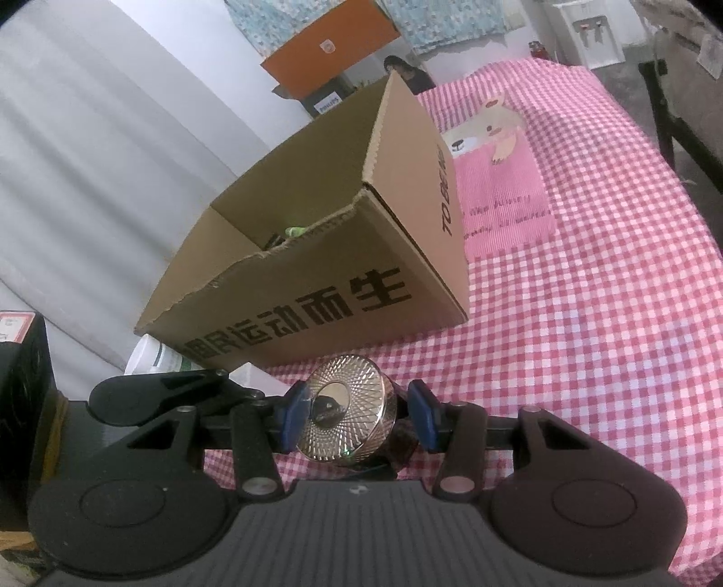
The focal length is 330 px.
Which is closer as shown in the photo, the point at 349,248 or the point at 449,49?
the point at 349,248

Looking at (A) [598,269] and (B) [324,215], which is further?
(B) [324,215]

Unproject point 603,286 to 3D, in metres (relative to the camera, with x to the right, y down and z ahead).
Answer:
(0.140, -0.012, 0.156)

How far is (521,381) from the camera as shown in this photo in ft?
0.529

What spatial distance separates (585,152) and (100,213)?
1428 mm

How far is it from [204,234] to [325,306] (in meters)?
0.291

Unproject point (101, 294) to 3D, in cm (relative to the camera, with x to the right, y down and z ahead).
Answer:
(-93.6, -5.2, 96.8)

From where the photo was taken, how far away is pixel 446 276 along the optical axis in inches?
7.34

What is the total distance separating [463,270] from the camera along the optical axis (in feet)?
0.726

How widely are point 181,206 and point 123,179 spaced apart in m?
0.300

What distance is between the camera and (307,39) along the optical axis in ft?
2.753

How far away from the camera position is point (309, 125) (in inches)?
12.60

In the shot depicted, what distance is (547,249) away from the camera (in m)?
0.194

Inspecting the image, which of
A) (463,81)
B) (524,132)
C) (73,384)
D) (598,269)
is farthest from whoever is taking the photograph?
(73,384)

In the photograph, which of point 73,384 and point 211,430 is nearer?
point 211,430

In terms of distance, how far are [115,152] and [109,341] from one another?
77.7cm

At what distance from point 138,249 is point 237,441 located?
4.463 feet

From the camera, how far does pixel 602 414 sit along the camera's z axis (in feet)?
0.405

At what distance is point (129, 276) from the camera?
3.522 feet

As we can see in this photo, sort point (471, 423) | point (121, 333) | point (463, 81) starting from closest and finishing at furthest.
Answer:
point (471, 423) < point (463, 81) < point (121, 333)

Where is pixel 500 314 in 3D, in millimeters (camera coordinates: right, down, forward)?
(86, 4, 192)

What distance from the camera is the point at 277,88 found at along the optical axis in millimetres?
1016

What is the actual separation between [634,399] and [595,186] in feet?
0.517
